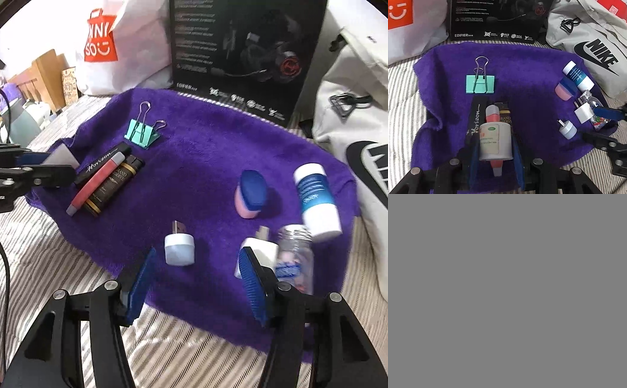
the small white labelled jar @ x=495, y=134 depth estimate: 10 cm.
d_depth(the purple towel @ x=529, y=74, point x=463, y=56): 4 cm.
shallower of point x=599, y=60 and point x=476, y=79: Point x=476, y=79.
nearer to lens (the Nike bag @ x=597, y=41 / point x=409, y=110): Point x=409, y=110.
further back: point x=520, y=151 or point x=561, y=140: Point x=561, y=140.
